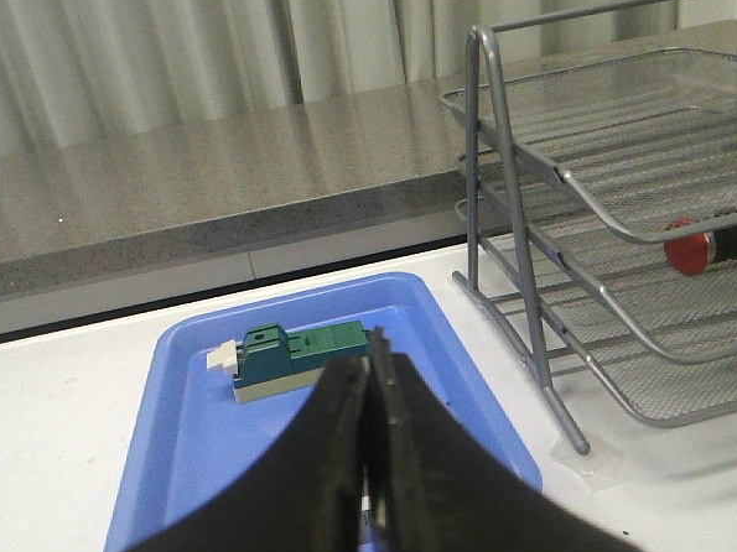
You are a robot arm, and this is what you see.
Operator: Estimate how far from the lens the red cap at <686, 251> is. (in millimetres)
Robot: 398 mm.
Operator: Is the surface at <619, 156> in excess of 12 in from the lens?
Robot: Yes.
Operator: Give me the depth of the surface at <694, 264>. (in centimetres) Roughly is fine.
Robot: 40 cm.
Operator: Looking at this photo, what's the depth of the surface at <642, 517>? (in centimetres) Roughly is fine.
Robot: 37 cm.
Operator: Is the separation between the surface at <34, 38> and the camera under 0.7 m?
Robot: No.
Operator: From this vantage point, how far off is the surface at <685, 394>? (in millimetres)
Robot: 424 mm.
